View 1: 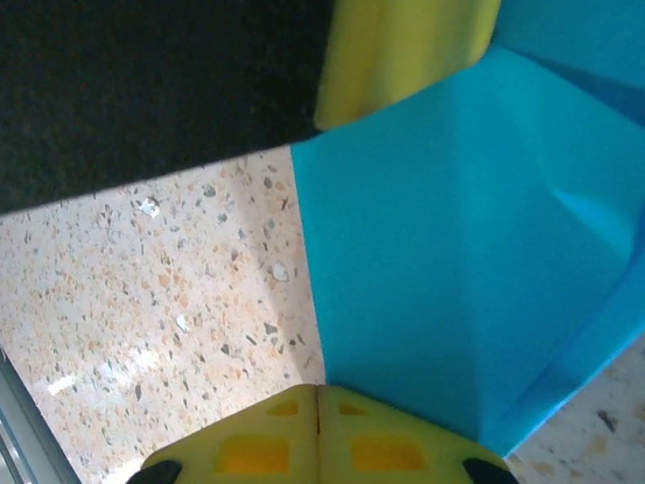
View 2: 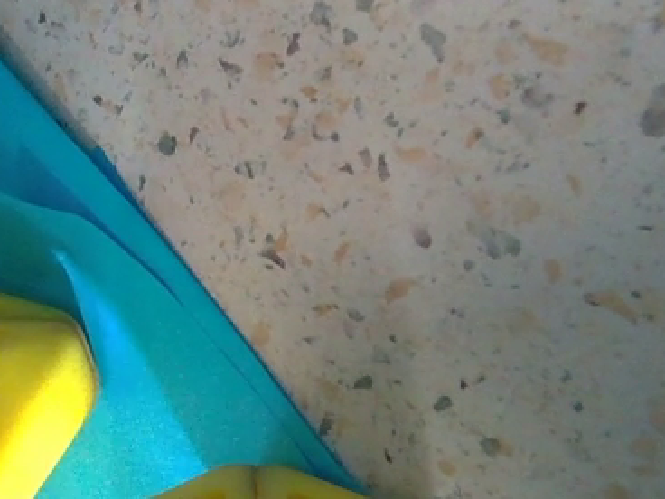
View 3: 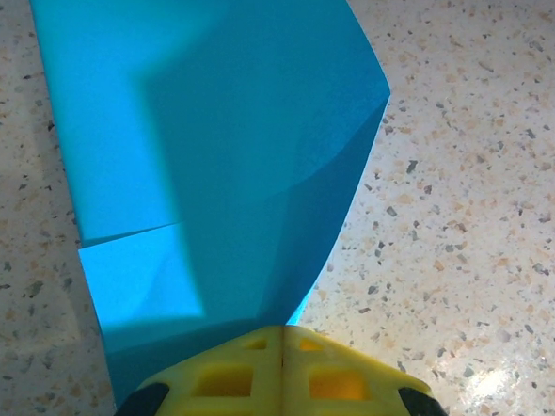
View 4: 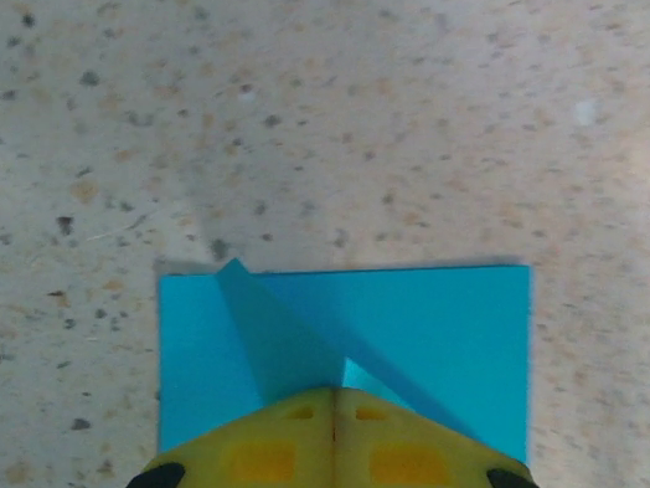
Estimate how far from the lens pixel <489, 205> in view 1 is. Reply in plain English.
It's roughly 7 centimeters from the lens.
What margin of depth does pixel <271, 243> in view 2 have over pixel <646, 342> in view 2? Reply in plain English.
2 centimeters.
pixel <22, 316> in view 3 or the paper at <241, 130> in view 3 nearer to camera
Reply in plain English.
Pixel <22, 316> in view 3 is closest.
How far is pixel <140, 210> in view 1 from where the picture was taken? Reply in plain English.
That's 13 centimeters.
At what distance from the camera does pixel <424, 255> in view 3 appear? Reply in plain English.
11 centimeters from the camera.
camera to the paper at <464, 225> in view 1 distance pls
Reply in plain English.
7 centimeters from the camera.
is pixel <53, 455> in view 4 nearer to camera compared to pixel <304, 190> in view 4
yes
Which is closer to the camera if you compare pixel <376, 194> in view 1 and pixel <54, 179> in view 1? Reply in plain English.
Pixel <54, 179> in view 1 is closer to the camera.
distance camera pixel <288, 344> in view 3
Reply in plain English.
About 8 centimeters.
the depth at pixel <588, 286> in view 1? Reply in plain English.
Its depth is about 6 centimeters.
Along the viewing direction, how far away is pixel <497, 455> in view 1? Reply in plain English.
Close to 7 centimeters.
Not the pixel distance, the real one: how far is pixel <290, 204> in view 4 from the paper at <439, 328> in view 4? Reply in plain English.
My estimate is 5 centimeters.
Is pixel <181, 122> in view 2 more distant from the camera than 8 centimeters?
yes
